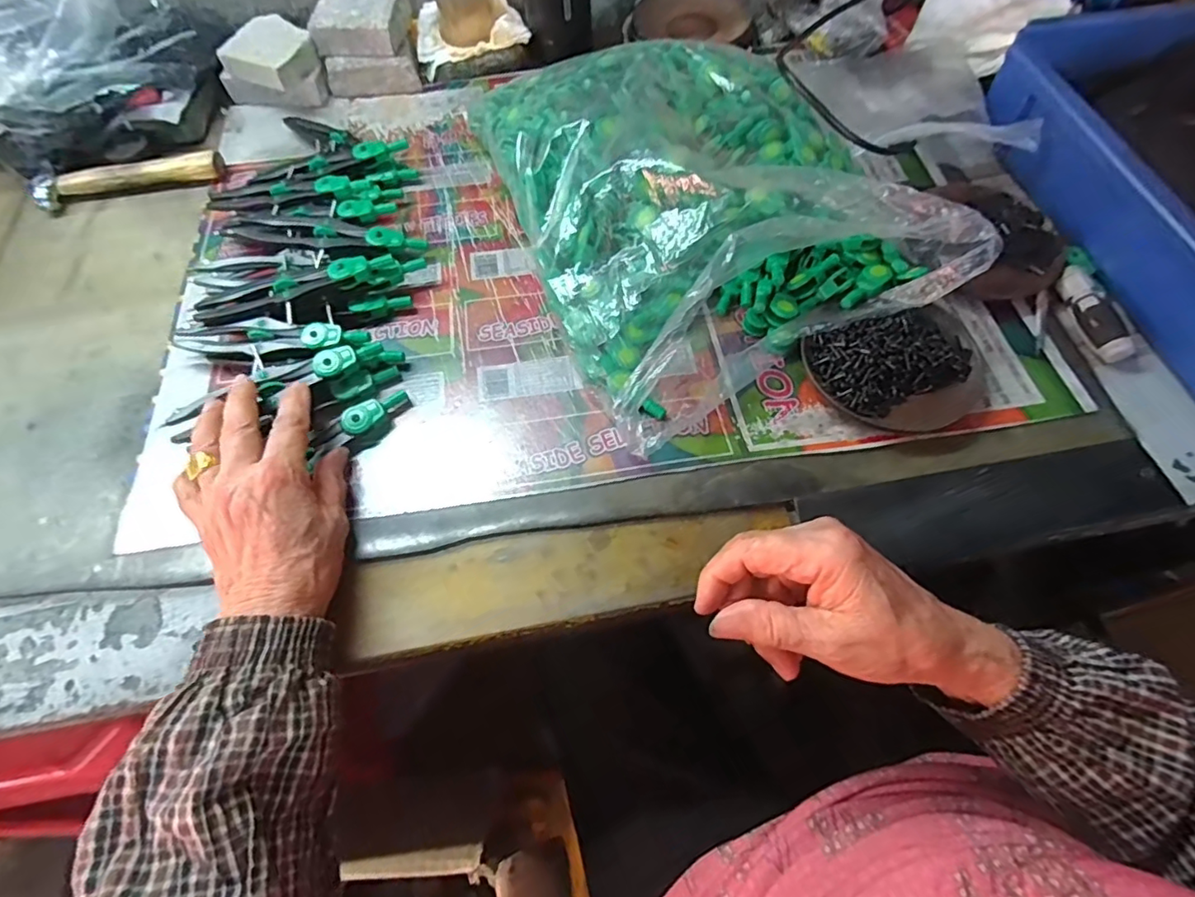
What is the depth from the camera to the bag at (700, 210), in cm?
40.9
